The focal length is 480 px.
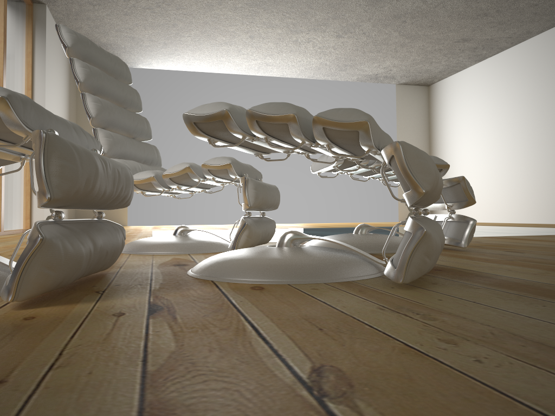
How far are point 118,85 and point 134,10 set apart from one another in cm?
354

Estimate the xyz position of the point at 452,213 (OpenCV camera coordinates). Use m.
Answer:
(0.74, 0.08, 2.03)

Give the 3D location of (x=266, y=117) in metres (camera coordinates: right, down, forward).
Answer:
(-0.02, -0.17, 1.07)

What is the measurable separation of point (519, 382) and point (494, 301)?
419mm

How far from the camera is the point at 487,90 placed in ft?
23.5

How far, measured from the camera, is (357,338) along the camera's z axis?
23.3 inches

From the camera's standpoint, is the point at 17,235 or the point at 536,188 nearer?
the point at 17,235

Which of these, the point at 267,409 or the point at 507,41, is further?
the point at 507,41

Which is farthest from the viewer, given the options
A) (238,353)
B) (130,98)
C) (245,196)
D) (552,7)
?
(552,7)

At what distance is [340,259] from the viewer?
3.87 ft

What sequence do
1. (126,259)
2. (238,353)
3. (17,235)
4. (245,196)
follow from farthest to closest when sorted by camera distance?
(17,235) → (245,196) → (126,259) → (238,353)

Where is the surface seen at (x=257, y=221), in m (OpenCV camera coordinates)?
(-0.09, 0.12, 2.03)

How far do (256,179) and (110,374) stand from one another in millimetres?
1814

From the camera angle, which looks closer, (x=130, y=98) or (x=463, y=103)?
(x=130, y=98)

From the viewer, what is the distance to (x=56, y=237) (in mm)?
842

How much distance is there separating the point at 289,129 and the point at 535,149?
6.19 metres

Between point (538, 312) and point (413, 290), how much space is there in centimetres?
26

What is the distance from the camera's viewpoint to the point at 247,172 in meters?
2.10

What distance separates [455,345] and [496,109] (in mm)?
7223

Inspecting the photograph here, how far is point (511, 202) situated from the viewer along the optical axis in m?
6.69

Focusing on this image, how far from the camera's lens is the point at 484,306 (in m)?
0.79

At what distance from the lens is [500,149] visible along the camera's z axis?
272 inches

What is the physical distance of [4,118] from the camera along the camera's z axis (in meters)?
0.83
